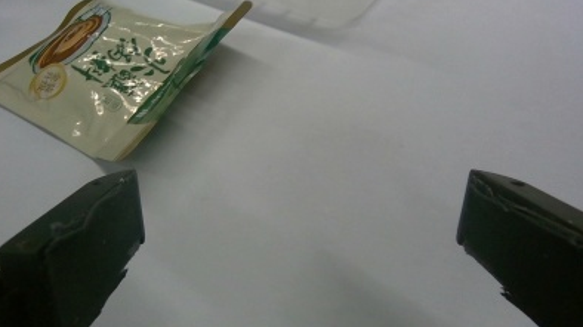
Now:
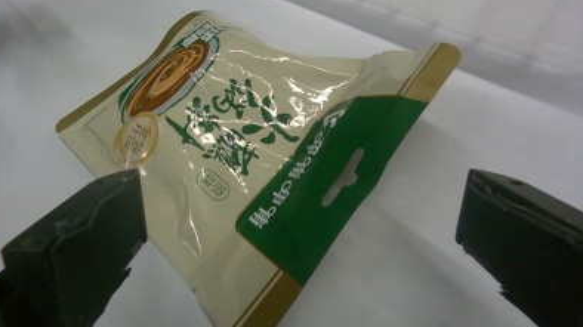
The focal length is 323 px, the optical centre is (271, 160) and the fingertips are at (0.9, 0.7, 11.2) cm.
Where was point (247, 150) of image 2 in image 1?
[134, 80]
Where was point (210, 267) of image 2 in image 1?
[109, 144]
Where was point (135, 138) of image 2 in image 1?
[47, 82]
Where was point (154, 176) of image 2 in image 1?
[65, 104]
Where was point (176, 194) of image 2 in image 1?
[83, 112]
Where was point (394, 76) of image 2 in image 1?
[219, 23]
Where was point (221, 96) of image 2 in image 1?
[114, 50]
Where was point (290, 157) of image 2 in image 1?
[163, 82]
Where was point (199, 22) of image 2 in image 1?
[94, 4]
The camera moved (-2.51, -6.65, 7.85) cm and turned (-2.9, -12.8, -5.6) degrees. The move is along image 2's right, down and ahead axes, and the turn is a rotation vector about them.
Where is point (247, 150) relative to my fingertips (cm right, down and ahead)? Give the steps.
In image 1: (134, 80)
Lens distortion: small
With the camera's turn undone = (134, 80) rotated by (2.9, 12.8, 5.6) degrees = (220, 59)
Parallax in y = 59 - 150 = -91 px
Pixels from centre = 59 - 160 = -101 px
Depth = (focal length * move down - pixels from centre * move ahead) / parallax = (323 * (-6.65) - (-101) * 7.85) / (-91) = (-2147.95 - (-792.85)) / (-91) = -1355.1 / (-91) = 14.9 cm
Right of the camera = (x - centre x) * depth / focal length = (247 - 271) * 14.9 / 323 = -1.1 cm
Down from the camera = (y - centre y) * depth / focal length = (150 - 160) * 14.9 / 323 = -0.5 cm
From the fingertips = (right, down, depth) - fingertips = (-1.1, -0.5, 14.9) - (0.9, 0.7, 11.2) = (-2.0, -1.2, 3.7) cm
Would the fingertips close on that exact spot? no
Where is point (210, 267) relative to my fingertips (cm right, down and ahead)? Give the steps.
In image 1: (109, 144)
Lens distortion: small
With the camera's turn undone = (109, 144) rotated by (2.9, 12.8, 5.6) degrees = (194, 118)
Parallax in y = 118 - 267 = -149 px
Pixels from centre = 118 - 160 = -42 px
Depth = (focal length * move down - pixels from centre * move ahead) / parallax = (323 * (-6.65) - (-42) * 7.85) / (-149) = (-2147.95 - (-329.7)) / (-149) = -1818.25 / (-149) = 12.2 cm
Right of the camera = (x - centre x) * depth / focal length = (210 - 271) * 12.2 / 323 = -2.3 cm
Down from the camera = (y - centre y) * depth / focal length = (267 - 160) * 12.2 / 323 = 4.0 cm
From the fingertips = (right, down, depth) - fingertips = (-2.3, 4.0, 12.2) - (0.9, 0.7, 11.2) = (-3.2, 3.3, 1.0) cm
Would the fingertips close on that exact spot? no
